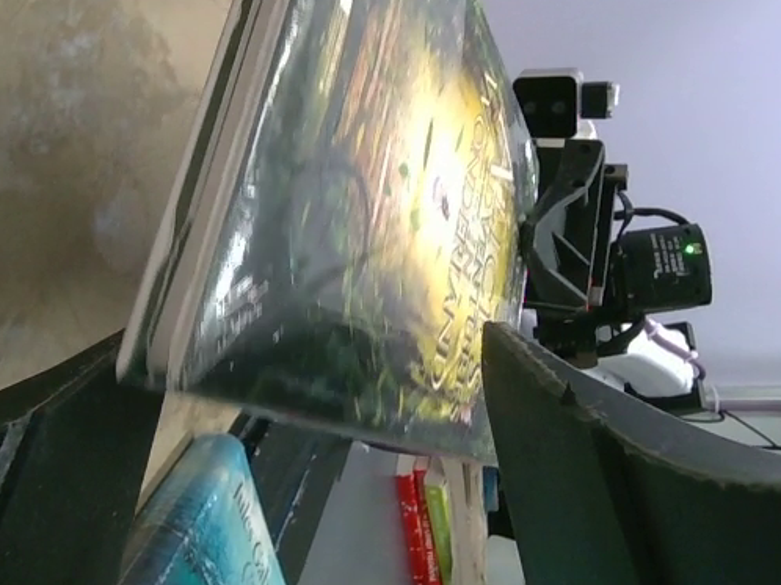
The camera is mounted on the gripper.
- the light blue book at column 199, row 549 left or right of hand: Left.
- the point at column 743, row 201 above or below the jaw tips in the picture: Above.
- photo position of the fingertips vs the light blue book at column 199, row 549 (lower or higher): Higher.
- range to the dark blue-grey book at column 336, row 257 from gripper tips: 2.7 centimeters.
